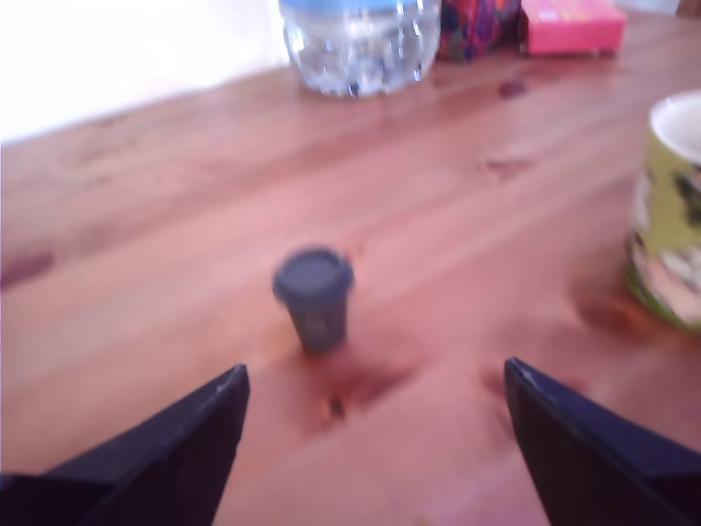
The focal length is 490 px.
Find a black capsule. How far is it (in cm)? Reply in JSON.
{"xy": [314, 296], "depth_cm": 20.2}
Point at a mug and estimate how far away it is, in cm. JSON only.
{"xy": [668, 213], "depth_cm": 20.5}
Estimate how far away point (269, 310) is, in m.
0.26
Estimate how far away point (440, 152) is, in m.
0.37
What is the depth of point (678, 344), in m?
0.22
